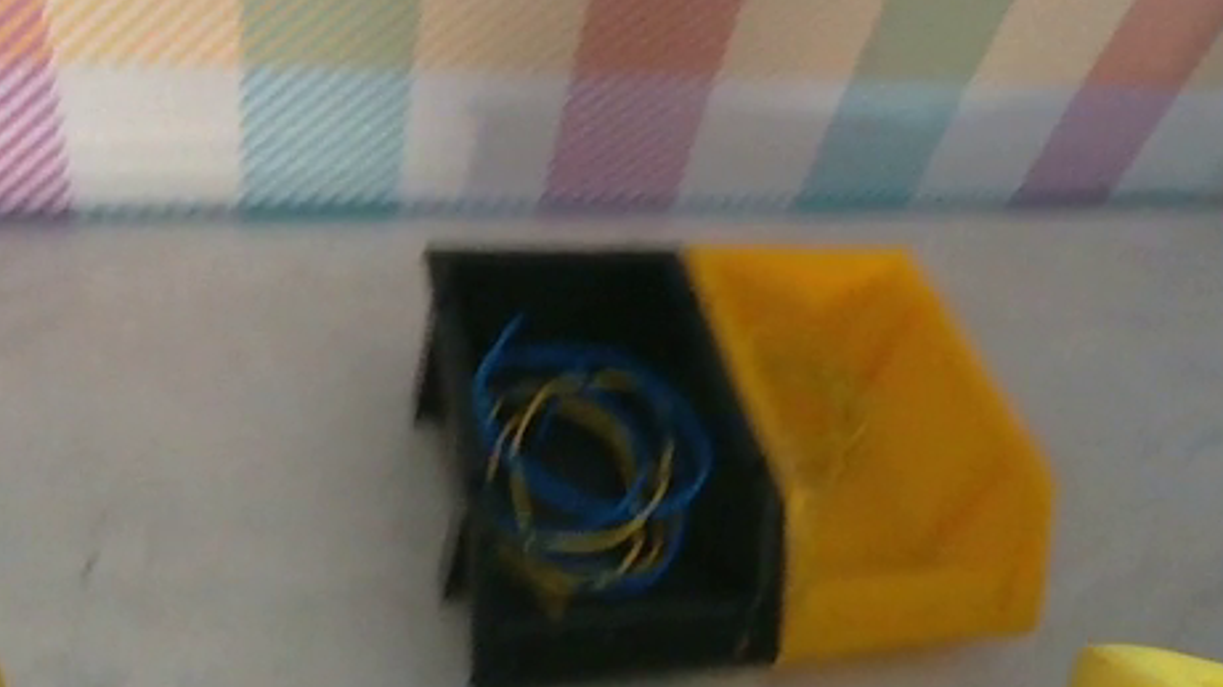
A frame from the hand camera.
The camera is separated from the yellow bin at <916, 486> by 49 cm.
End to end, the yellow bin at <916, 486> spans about 18 cm.
